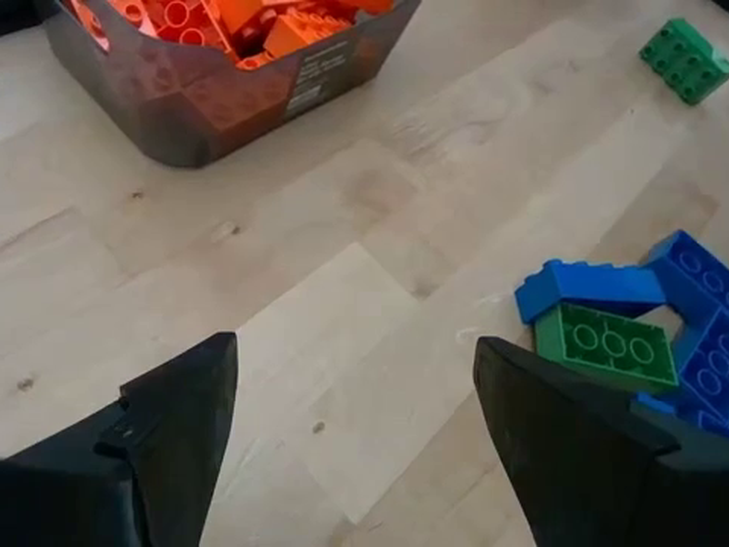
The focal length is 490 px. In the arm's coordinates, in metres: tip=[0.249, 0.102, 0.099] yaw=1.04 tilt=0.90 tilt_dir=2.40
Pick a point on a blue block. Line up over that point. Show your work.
Blue block: pixel (620, 290)
Where the gripper would land: (266, 456)
Error right in the picture ≈ 0.172 m
Error up in the picture ≈ 0.082 m
Picture right, in the arm's axes = (cos(yaw), sin(yaw)) = (cos(1.04), sin(1.04)) = (0.506, 0.862)
Picture up, in the arm's axes = (-sin(yaw), cos(yaw)) = (-0.862, 0.506)
Move = error right · picture right + error up · picture up = 0.172 · (0.506, 0.862) + 0.082 · (-0.862, 0.506) = (0.016, 0.190) m
Target = tip + move = (0.249, 0.102) + (0.016, 0.190) = (0.265, 0.292) m
Distance to move = √(0.016² + 0.190²) = 0.191 m
Lined up before the move (within 0.02 m)? 0.191 ≥ 0.02, so no
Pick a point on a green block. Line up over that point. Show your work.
Green block: pixel (614, 348)
Where the gripper would land: (266, 456)
Error right in the picture ≈ 0.174 m
Error up in the picture ≈ 0.057 m
Picture right, in the arm's axes = (cos(yaw), sin(yaw)) = (cos(1.04), sin(1.04)) = (0.506, 0.862)
Picture up, in the arm's axes = (-sin(yaw), cos(yaw)) = (-0.862, 0.506)
Move = error right · picture right + error up · picture up = 0.174 · (0.506, 0.862) + 0.057 · (-0.862, 0.506) = (0.039, 0.179) m
Target = tip + move = (0.249, 0.102) + (0.039, 0.179) = (0.288, 0.281) m
Distance to move = √(0.039² + 0.179²) = 0.183 m
Lined up before the move (within 0.02 m)? 0.183 ≥ 0.02, so no
